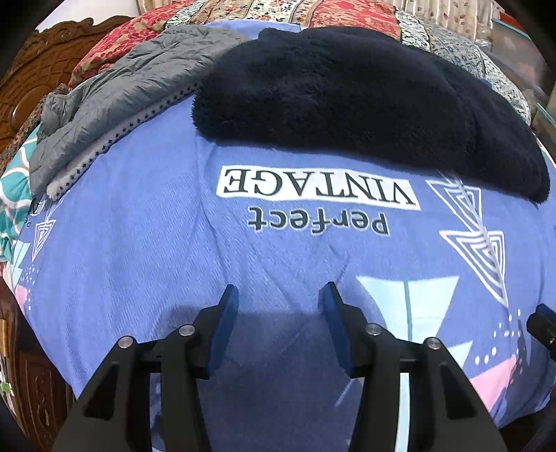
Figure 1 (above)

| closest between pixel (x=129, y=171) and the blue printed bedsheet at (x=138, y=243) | blue printed bedsheet at (x=138, y=243) |
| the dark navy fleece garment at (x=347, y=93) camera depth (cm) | 16.4 |
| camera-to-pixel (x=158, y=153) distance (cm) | 21.2 |
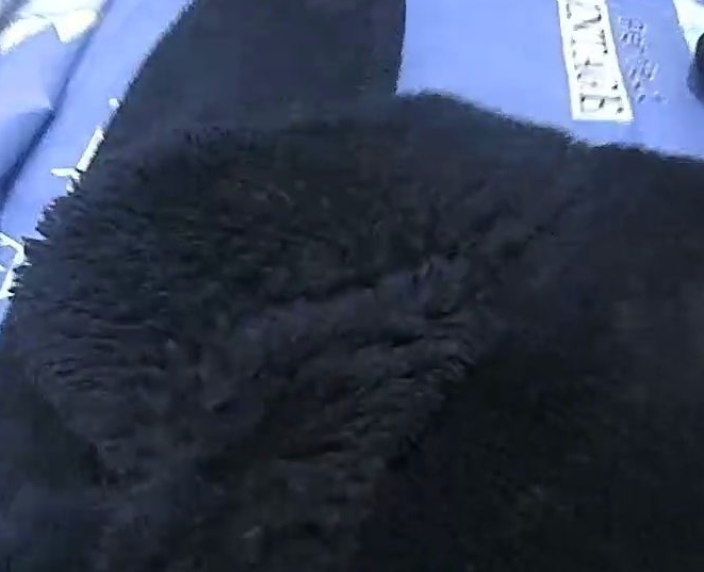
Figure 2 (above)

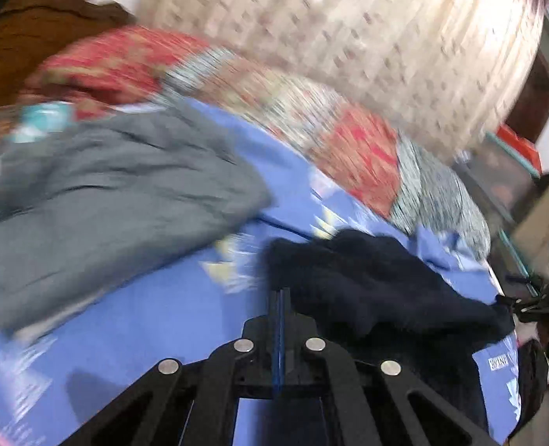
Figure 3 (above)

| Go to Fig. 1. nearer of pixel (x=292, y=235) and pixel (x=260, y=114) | pixel (x=292, y=235) |
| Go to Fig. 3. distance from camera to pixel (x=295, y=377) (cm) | 6.6 |
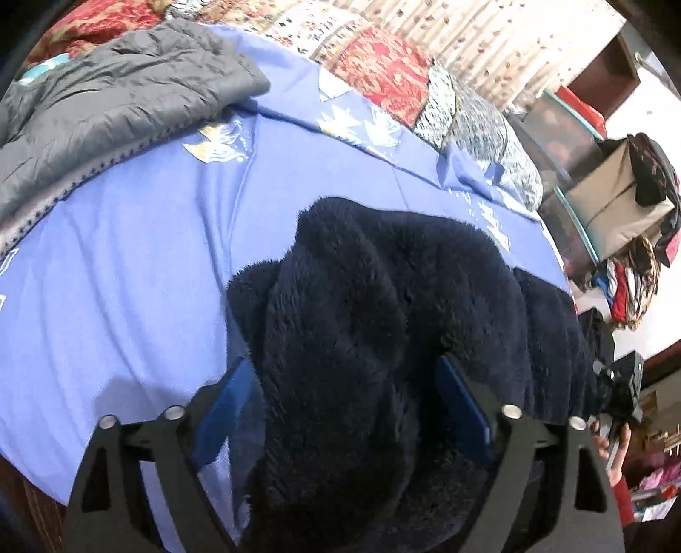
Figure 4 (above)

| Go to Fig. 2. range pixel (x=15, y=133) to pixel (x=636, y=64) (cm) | 43.0 |
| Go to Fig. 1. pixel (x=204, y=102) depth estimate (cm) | 17.8 |
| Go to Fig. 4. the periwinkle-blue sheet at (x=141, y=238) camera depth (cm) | 20.2 |
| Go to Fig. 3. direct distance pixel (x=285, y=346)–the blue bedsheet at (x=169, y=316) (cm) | 27.2 |
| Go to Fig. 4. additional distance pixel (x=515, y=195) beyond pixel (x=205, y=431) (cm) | 65.0 |
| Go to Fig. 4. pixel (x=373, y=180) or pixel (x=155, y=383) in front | pixel (x=155, y=383) |
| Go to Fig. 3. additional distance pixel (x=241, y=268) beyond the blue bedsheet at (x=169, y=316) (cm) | 9.9 |
